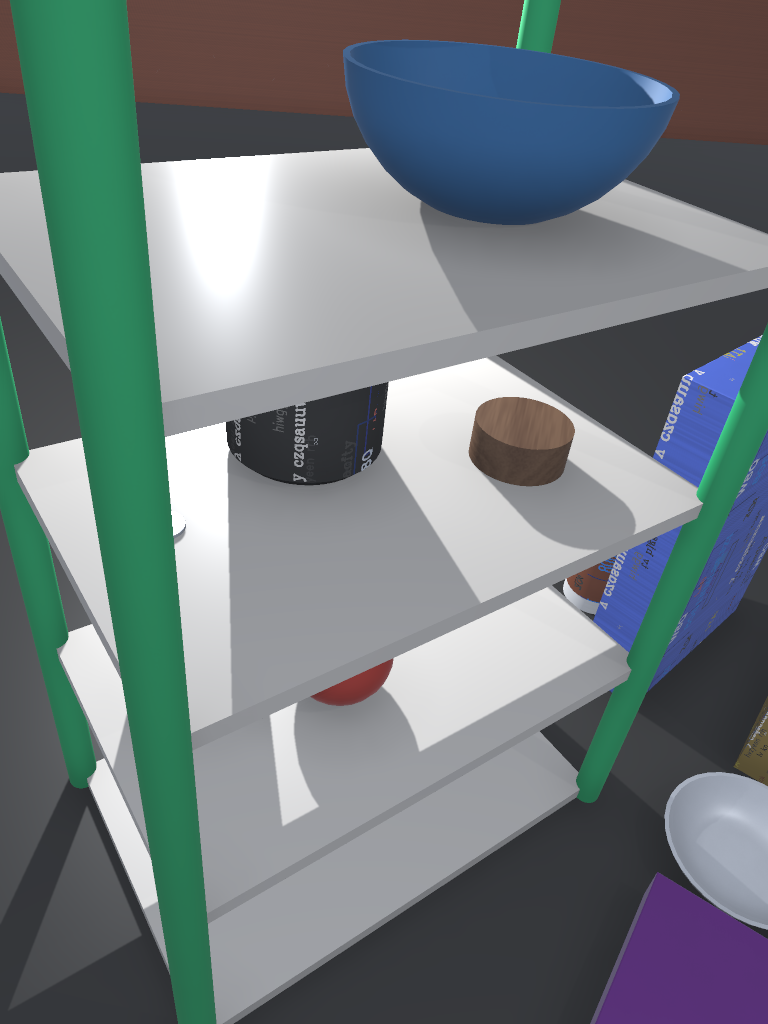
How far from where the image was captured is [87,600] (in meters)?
0.328

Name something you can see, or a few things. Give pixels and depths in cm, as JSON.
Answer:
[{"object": "cylinder", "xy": [520, 441], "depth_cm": 41.5}]

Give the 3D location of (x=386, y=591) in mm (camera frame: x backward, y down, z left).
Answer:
(-349, 35, -1)

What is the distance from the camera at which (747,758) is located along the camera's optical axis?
0.622 meters

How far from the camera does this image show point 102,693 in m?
0.456

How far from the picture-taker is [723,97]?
2.510 m

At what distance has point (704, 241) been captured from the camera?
34.8 cm

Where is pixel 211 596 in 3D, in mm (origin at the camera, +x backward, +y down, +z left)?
(-337, 36, 74)

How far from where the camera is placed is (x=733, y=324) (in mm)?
1369

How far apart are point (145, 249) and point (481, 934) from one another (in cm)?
49.0

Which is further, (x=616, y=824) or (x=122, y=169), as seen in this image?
(x=616, y=824)

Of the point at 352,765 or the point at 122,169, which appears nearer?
the point at 122,169

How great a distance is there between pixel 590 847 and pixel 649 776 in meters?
0.087

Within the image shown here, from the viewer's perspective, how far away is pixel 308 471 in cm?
39.3

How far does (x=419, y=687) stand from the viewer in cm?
48.2

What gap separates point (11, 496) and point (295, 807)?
21.8cm

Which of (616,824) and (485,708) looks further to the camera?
(616,824)

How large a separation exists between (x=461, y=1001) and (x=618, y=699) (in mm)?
210
